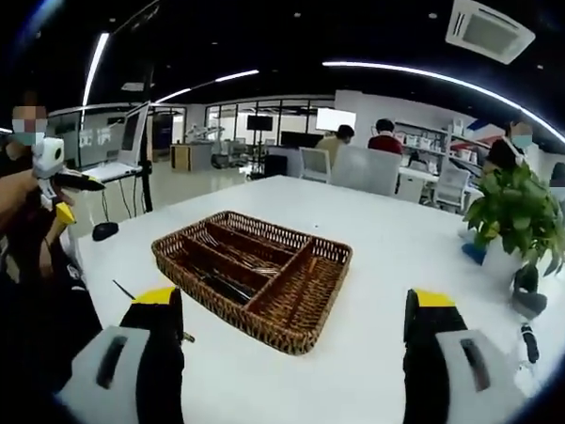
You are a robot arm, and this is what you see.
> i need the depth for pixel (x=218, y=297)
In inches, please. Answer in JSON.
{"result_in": 10.0}
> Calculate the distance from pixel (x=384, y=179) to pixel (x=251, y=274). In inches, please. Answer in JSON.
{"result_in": 41.6}
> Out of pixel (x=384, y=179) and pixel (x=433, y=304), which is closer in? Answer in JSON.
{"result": "pixel (x=433, y=304)"}
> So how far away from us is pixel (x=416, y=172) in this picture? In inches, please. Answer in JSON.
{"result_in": 104.5}
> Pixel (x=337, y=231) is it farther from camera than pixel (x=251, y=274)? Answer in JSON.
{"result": true}
